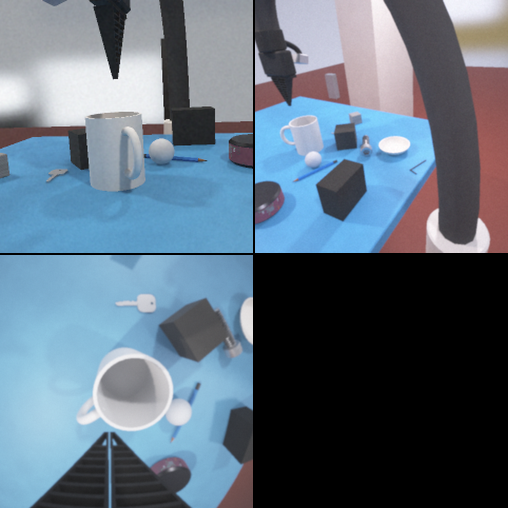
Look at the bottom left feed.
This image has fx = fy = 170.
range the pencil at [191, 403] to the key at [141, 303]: 16.7 centimetres
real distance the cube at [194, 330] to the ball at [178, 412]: 11.0 centimetres
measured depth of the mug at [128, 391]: 23.9 centimetres
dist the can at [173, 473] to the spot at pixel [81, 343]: 25.7 centimetres
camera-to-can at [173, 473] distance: 25.4 centimetres
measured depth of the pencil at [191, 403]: 25.3 centimetres
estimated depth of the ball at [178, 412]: 22.0 centimetres
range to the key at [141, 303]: 21.0 centimetres
